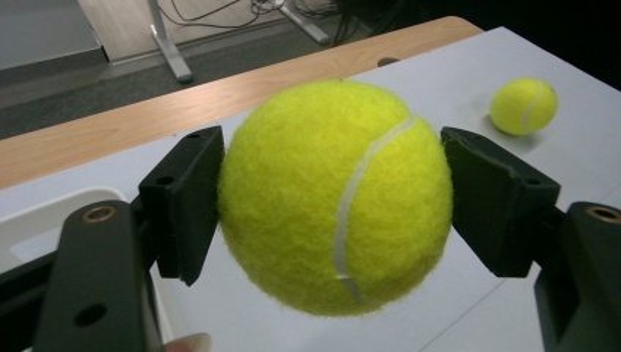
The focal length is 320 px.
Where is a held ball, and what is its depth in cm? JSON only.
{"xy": [333, 194], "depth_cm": 6.0}
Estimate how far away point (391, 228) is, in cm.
6.2
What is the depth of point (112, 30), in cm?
174.9
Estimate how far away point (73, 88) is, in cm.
141.8
